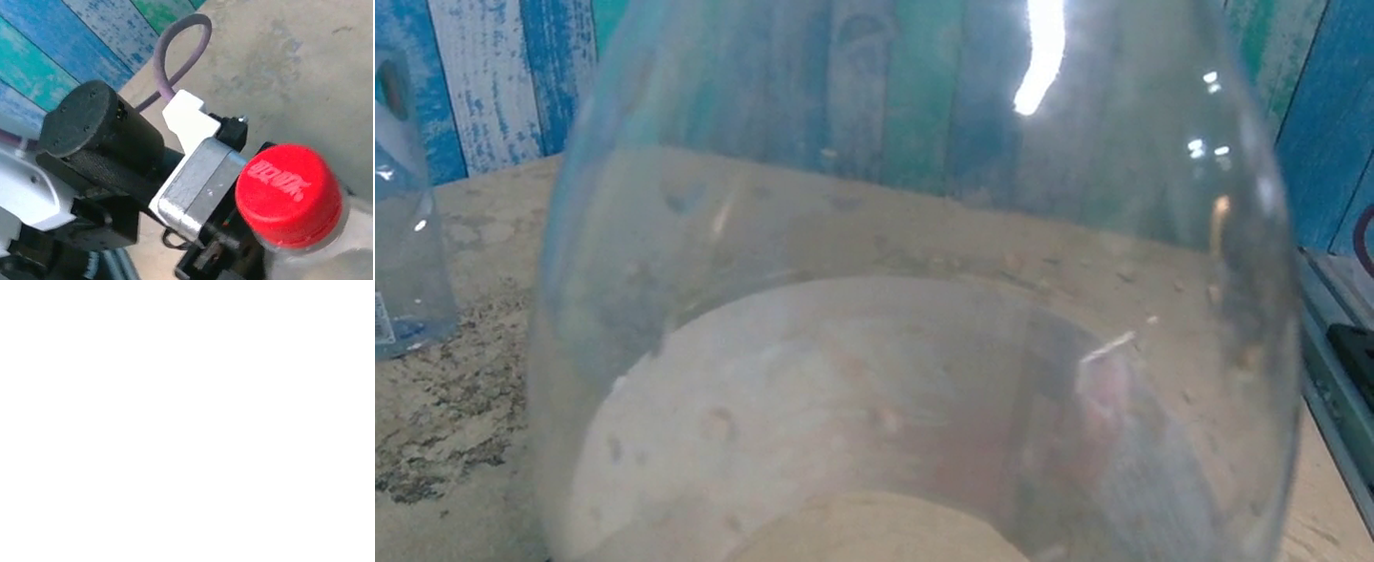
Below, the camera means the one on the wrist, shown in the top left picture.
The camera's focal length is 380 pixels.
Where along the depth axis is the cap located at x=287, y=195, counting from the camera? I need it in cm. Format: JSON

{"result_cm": 10.9}

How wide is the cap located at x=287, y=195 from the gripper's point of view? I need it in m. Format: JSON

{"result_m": 0.028}

